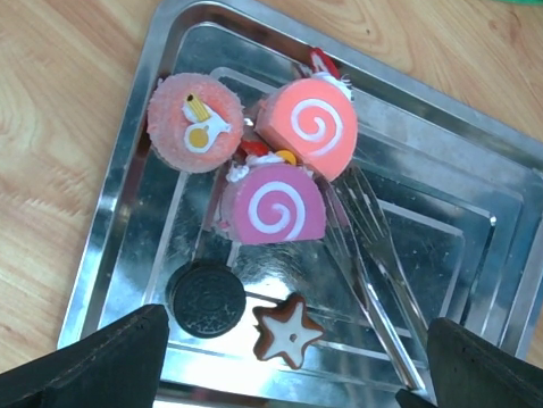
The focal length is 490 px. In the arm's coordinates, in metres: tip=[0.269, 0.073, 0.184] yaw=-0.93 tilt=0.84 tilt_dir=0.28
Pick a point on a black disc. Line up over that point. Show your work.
Black disc: pixel (207, 294)
Where the gripper would land: (203, 264)
Offset right in the picture ≈ 0.002 m
Offset up in the picture ≈ -0.019 m
Picture right, in the arm's axes = (cos(yaw), sin(yaw)) = (cos(-0.93), sin(-0.93)) = (0.598, -0.802)
Picture up, in the arm's axes = (-sin(yaw), cos(yaw)) = (0.802, 0.598)
Move = offset right · picture right + offset up · picture up = 0.002 · (0.598, -0.802) + (-0.019) · (0.802, 0.598) = (-0.014, -0.013) m
Goal = tip + move = (0.269, 0.073) + (-0.014, -0.013) = (0.255, 0.060) m
Distance to move = √((-0.014)² + (-0.013)²) = 0.019 m
Lined up already (within 0.02 m)? 0.019 < 0.02, so yes
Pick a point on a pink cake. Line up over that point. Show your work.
Pink cake: pixel (194, 116)
Where the gripper would land: (203, 264)
Offset right in the picture ≈ -0.012 m
Offset up in the picture ≈ 0.080 m
Picture right, in the arm's axes = (cos(yaw), sin(yaw)) = (cos(-0.93), sin(-0.93)) = (0.598, -0.802)
Picture up, in the arm's axes = (-sin(yaw), cos(yaw)) = (0.802, 0.598)
Move = offset right · picture right + offset up · picture up = -0.012 · (0.598, -0.802) + 0.080 · (0.802, 0.598) = (0.057, 0.057) m
Goal = tip + move = (0.269, 0.073) + (0.057, 0.057) = (0.326, 0.130) m
Distance to move = √(0.057² + 0.057²) = 0.081 m
Lined up already (within 0.02 m)? 0.081 ≥ 0.02, so no
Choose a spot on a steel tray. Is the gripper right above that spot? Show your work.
Steel tray: pixel (472, 182)
Where the gripper would land: (203, 264)
Offset right in the picture ≈ 0.207 m
Offset up in the picture ≈ 0.058 m
Picture right, in the arm's axes = (cos(yaw), sin(yaw)) = (cos(-0.93), sin(-0.93)) = (0.598, -0.802)
Picture up, in the arm's axes = (-sin(yaw), cos(yaw)) = (0.802, 0.598)
Move = offset right · picture right + offset up · picture up = 0.207 · (0.598, -0.802) + 0.058 · (0.802, 0.598) = (0.170, -0.131) m
Goal = tip + move = (0.269, 0.073) + (0.170, -0.131) = (0.439, -0.058) m
Distance to move = √(0.170² + (-0.131)²) = 0.215 m
Lined up (within 0.02 m)? 0.215 ≥ 0.02, so no
